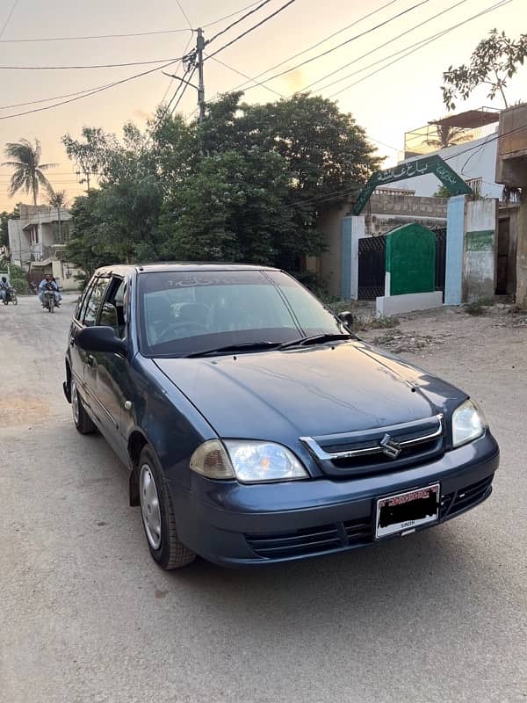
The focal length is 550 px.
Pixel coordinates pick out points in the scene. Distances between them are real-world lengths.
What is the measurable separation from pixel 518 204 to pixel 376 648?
14.1m

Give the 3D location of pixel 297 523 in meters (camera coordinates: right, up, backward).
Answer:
(0.14, -0.71, -2.26)

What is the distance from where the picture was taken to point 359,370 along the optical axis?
3.05 meters

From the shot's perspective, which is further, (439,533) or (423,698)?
(439,533)

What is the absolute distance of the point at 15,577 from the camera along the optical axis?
2.92 meters

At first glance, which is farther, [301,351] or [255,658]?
[301,351]

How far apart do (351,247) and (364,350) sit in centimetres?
1672

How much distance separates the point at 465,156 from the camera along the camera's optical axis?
27.0 m

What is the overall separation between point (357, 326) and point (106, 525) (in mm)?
10330

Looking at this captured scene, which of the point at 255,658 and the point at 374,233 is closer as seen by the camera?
the point at 255,658

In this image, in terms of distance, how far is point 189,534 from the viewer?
2514mm

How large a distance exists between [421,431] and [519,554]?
1072 mm

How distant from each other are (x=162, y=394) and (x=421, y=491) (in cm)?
133

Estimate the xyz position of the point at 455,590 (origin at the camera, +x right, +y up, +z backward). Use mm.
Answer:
(943, -1171, -2686)

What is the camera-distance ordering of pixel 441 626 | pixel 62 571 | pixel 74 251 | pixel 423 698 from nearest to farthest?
1. pixel 423 698
2. pixel 441 626
3. pixel 62 571
4. pixel 74 251

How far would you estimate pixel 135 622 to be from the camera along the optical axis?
2.51m

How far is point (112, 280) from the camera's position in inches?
172

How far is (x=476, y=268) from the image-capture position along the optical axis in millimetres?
14445

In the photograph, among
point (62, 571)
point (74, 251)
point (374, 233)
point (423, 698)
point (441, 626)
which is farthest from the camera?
point (74, 251)

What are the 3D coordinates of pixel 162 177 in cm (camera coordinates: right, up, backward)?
(-380, 654, -2050)

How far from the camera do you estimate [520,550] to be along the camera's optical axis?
302cm

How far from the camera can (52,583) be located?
285 cm

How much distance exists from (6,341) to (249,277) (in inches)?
412
